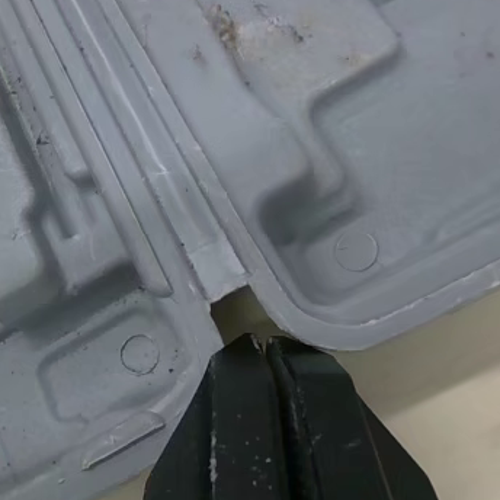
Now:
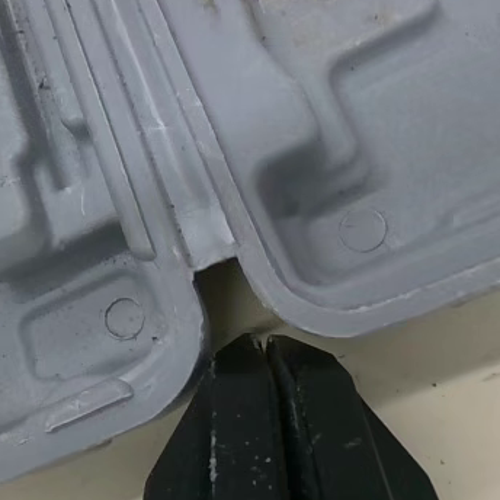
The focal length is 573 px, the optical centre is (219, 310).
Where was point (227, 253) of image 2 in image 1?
[239, 283]
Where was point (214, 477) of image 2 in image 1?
on the gripper
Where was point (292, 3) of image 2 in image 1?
[270, 50]
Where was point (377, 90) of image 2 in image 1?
[355, 123]
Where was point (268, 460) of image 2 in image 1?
on the gripper
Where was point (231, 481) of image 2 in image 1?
on the gripper
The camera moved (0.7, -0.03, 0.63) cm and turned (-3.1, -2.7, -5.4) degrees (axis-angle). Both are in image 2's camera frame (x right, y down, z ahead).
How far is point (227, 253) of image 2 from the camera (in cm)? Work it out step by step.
Match in image 1: (239, 283)
Lens distortion: small
Corrected for the turn = (239, 283) rotated by (3.1, 2.7, 5.4) degrees = (270, 255)
Shift in x = 270 - 227 = 43 px
Pixels from centre = 270 - 219 = 51 px
Depth = (focal length × move right - pixels from centre × move ahead) / shift = (573 × 0.7 - 51 × 0.63) / 43 = (401.1 - 32.13) / 43 = 368.97 / 43 = 8.6 cm
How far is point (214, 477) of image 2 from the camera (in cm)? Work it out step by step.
Match in image 1: it moves with the camera, so can't triangulate
Depth by eye ≈ 6.2 cm
